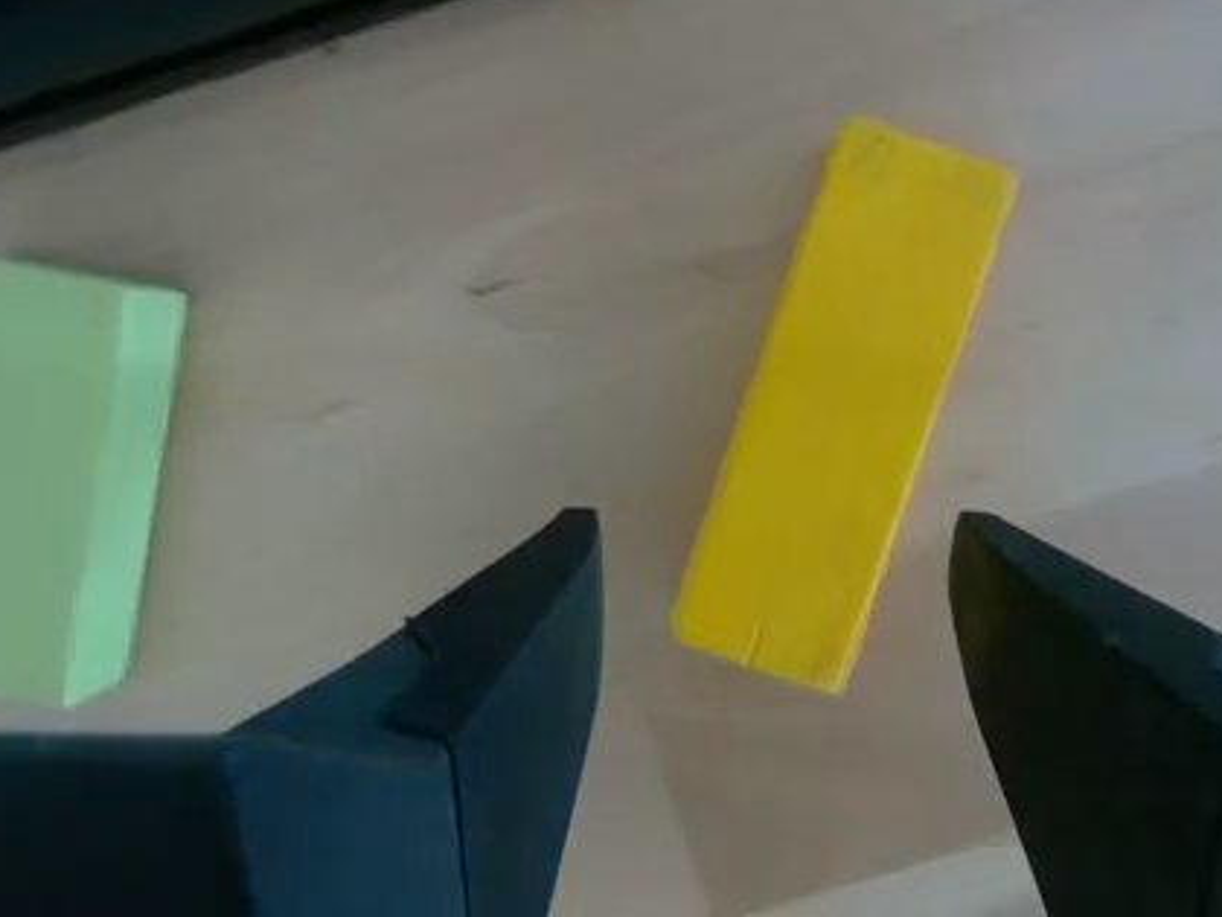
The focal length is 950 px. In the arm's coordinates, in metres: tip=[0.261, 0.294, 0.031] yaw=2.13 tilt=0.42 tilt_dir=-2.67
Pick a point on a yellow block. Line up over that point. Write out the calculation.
Yellow block: pixel (848, 394)
Going straight down, the gripper lands at: (760, 553)
Gap right in the image ≈ 0.011 m
Gap up in the image ≈ 0.021 m
Image right, in the arm's axes = (cos(yaw), sin(yaw)) = (cos(2.13), sin(2.13)) = (-0.531, 0.848)
Image up, in the arm's axes = (-sin(yaw), cos(yaw)) = (-0.848, -0.531)
Move = gap right × image right + gap up × image up = 0.011 × (-0.531, 0.848) + 0.021 × (-0.848, -0.531) = (-0.024, -0.002) m
Goal = tip + move = (0.261, 0.294) + (-0.024, -0.002) = (0.237, 0.292) m
Distance to move = √((-0.024)² + (-0.002)²) = 0.024 m
Lined up already (within 0.02 m)? 0.024 ≥ 0.02, so no
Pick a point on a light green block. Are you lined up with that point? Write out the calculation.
Light green block: pixel (27, 473)
Going straight down, the gripper lands at: (760, 553)
Gap right in the image ≈ -0.100 m
Gap up in the image ≈ 0.011 m
Image right, in the arm's axes = (cos(yaw), sin(yaw)) = (cos(2.13), sin(2.13)) = (-0.531, 0.848)
Image up, in the arm's axes = (-sin(yaw), cos(yaw)) = (-0.848, -0.531)
Move = gap right × image right + gap up × image up = -0.100 × (-0.531, 0.848) + 0.011 × (-0.848, -0.531) = (0.044, -0.091) m
Goal = tip + move = (0.261, 0.294) + (0.044, -0.091) = (0.305, 0.203) m
Distance to move = √(0.044² + (-0.091)²) = 0.101 m
Lined up (within 0.02 m)? 0.101 ≥ 0.02, so no
